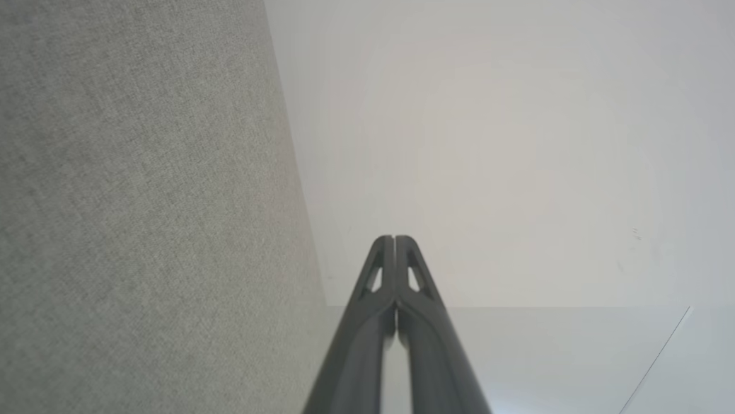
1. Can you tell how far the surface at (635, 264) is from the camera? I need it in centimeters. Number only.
59.1
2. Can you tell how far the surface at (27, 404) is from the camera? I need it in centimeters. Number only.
13.4
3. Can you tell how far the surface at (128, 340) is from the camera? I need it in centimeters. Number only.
17.6
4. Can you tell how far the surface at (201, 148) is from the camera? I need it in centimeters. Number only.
22.6
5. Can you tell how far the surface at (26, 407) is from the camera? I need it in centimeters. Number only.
13.4
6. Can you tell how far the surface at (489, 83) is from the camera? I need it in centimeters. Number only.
47.9
